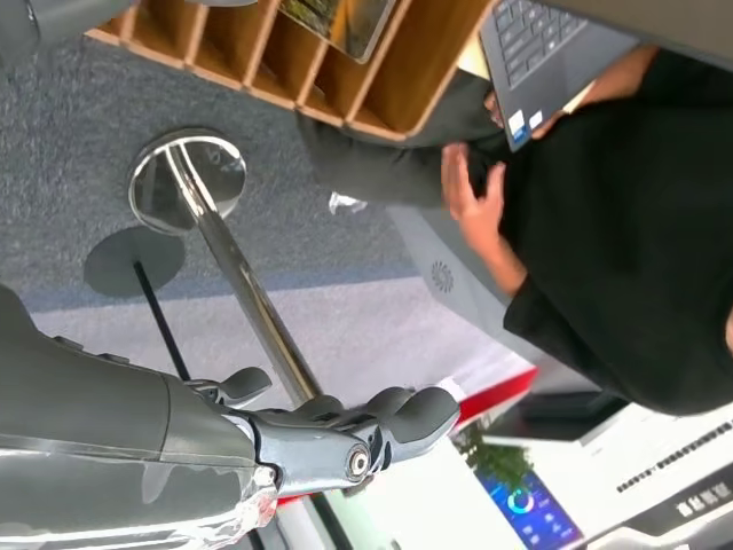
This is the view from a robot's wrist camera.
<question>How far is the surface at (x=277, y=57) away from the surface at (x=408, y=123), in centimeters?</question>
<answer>about 7.0 centimeters</answer>
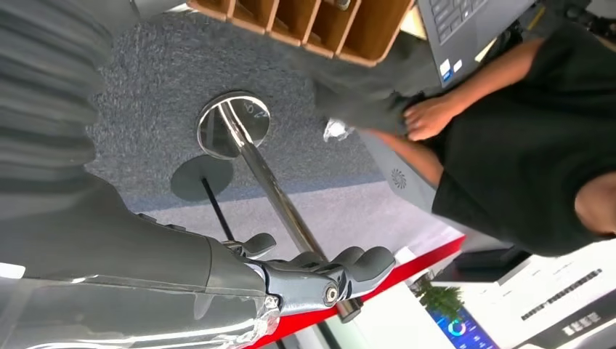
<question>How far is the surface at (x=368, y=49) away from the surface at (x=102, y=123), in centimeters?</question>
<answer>about 112.1 centimeters</answer>
